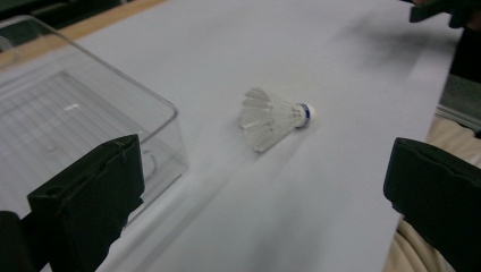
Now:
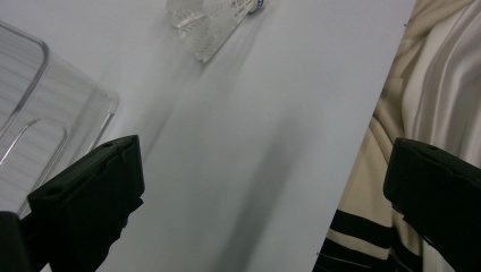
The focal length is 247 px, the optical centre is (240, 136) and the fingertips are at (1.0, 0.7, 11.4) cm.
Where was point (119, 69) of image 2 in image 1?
[195, 146]
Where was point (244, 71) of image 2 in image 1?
[289, 165]
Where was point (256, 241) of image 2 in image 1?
out of view
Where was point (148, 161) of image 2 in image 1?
[197, 218]
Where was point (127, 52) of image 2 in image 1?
[204, 136]
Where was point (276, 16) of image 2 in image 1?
[317, 133]
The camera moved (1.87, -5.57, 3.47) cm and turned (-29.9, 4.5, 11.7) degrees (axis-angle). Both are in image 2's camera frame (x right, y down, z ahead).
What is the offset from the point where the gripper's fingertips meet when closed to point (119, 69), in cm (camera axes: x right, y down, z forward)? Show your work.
Same point in image 1: (195, 146)
Lens distortion: small
Without the rotation = (195, 146) rotated by (29.9, -4.5, -11.7) degrees = (157, 20)
Shift in y = 20 − 69 = -49 px
Pixels from centre = 20 − 136 = -116 px
Depth = (focal length × move down − pixels from centre × move ahead) / shift = (247 × (-5.57) − (-116) × 3.47) / (-49) = (-1375.79 − (-402.52)) / (-49) = -973.27 / (-49) = 19.9 cm
Right of the camera = (x − centre x) × depth / focal length = (119 − 240) × 19.9 / 247 = -9.7 cm
Down from the camera = (y − centre y) × depth / focal length = (69 − 136) × 19.9 / 247 = -5.4 cm
From the fingertips = (right, down, depth) − fingertips = (-9.7, -5.4, 19.9) − (1.0, 0.7, 11.4) = (-10.7, -6.1, 8.5) cm
Between the fingers? no
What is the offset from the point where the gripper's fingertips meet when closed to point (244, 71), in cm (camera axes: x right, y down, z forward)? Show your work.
Same point in image 1: (289, 165)
Lens distortion: small
Without the rotation = (289, 165) rotated by (29.9, -4.5, -11.7) degrees = (263, 22)
Shift in y = 22 − 71 = -49 px
Pixels from centre = 22 − 136 = -114 px
Depth = (focal length × move down − pixels from centre × move ahead) / shift = (247 × (-5.57) − (-114) × 3.47) / (-49) = (-1375.79 − (-395.58)) / (-49) = -980.21 / (-49) = 20.0 cm
Right of the camera = (x − centre x) × depth / focal length = (244 − 240) × 20.0 / 247 = 0.3 cm
Down from the camera = (y − centre y) × depth / focal length = (71 − 136) × 20.0 / 247 = -5.3 cm
From the fingertips = (right, down, depth) − fingertips = (0.3, -5.3, 20.0) − (1.0, 0.7, 11.4) = (-0.7, -6.0, 8.6) cm
Between the fingers? no
